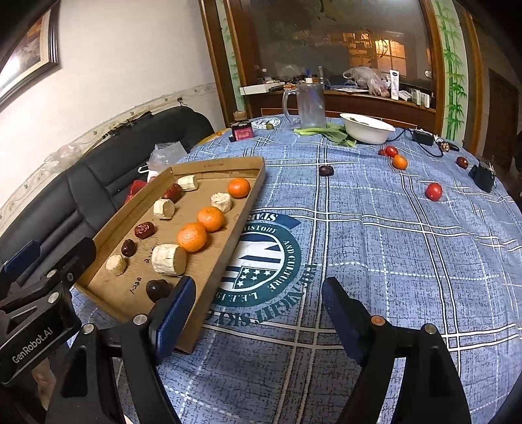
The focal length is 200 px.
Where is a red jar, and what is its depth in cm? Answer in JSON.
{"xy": [241, 130], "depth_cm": 50.2}
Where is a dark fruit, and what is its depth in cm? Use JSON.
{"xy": [325, 170], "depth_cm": 32.7}
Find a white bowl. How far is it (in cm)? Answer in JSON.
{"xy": [367, 128], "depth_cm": 37.5}
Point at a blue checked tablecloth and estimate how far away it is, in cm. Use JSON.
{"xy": [375, 261], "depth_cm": 18.3}
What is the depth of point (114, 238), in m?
0.26
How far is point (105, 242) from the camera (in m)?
0.24
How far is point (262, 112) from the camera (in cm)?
121.4
